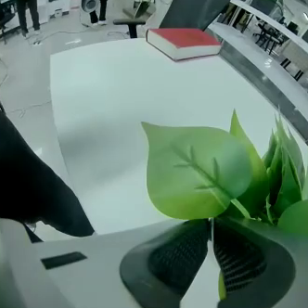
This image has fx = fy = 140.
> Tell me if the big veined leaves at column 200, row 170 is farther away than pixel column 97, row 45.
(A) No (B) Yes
A
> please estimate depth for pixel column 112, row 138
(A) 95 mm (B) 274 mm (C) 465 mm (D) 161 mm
B
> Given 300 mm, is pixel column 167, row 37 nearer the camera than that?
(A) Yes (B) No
B
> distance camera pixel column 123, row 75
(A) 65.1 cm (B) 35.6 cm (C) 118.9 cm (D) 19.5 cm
B
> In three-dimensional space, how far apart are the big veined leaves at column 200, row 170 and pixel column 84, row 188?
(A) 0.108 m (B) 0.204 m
B
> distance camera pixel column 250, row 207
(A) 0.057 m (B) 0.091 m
B
